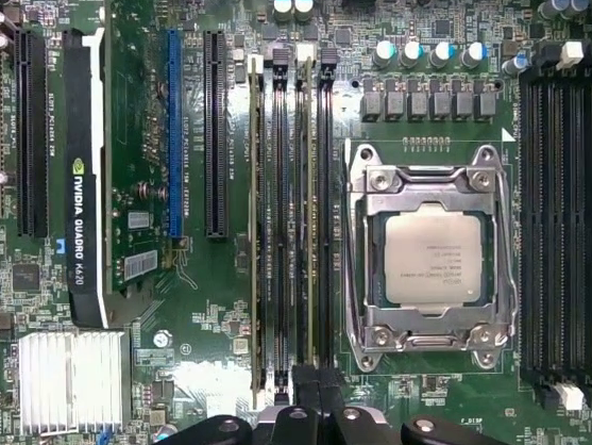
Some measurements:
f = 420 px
Prompt: Give me the range from the camera to the spot at 149,367. No need to be exact. Tell me briefly.
Response: 19 cm from the camera.

Prompt: Let me know the depth of the spot at 424,305. No need to be exact. Tell me briefly.
Response: Maybe 19 cm.

Prompt: what is distance between the spot at 344,421 and the spot at 274,266
No need to be exact. Tell me briefly.
Response: Best guess: 9 cm.

Prompt: How long would a straight line from the spot at 284,18 to the spot at 196,287 be? No need to be exact. Tell me briefly.
Response: Looks like 13 cm.

